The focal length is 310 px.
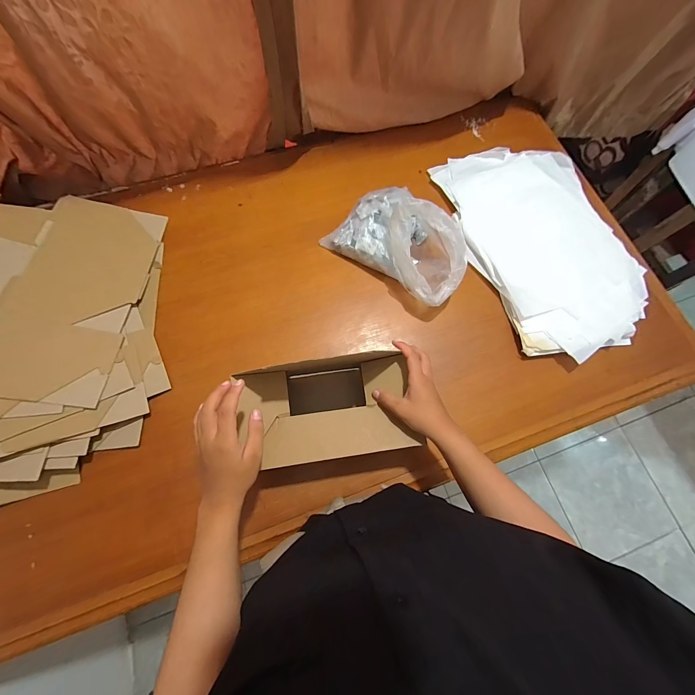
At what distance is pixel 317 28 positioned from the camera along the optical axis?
538 millimetres

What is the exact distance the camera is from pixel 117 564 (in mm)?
491

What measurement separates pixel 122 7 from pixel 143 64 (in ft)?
0.233

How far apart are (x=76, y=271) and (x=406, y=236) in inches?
23.77

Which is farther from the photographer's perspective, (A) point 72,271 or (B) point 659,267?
(B) point 659,267

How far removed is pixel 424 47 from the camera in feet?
1.946

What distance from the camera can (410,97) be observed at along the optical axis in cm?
70.0

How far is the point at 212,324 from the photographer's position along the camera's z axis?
1.982 ft

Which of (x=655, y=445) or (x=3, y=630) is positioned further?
(x=655, y=445)

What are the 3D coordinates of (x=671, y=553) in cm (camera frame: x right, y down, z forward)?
(125.1, 79.7, 120.9)

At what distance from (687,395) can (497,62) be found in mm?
1605

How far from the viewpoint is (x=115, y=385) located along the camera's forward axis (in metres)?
0.528

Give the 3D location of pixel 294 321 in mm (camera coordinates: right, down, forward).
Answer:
(-103, -50, 608)

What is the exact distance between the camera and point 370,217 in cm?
60.8

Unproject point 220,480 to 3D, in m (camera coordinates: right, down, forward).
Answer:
(-0.145, 0.152, 0.358)

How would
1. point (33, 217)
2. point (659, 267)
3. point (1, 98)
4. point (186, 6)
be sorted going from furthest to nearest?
point (659, 267), point (33, 217), point (1, 98), point (186, 6)

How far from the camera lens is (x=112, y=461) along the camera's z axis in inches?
20.50

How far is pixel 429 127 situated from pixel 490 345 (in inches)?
22.83

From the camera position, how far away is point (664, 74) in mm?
773

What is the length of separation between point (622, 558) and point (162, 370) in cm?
167.6

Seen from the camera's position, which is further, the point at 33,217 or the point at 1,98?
the point at 33,217

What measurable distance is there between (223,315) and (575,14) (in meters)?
0.915

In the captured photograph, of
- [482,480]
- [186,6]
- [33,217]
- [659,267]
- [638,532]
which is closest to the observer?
[482,480]
